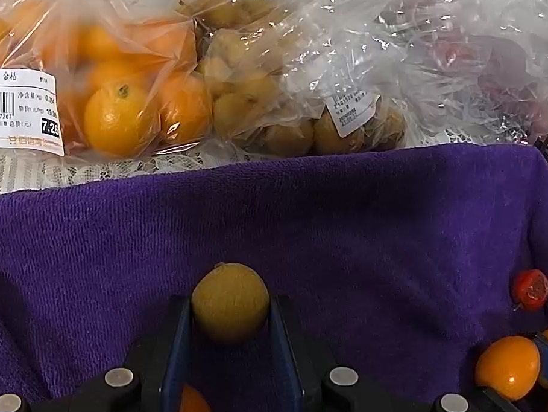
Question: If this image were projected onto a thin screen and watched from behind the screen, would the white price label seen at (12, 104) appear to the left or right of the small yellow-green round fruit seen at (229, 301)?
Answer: Right

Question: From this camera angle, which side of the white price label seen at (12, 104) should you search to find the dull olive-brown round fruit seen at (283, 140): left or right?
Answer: Right

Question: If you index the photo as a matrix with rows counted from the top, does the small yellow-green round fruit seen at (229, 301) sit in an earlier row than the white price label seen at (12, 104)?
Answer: No

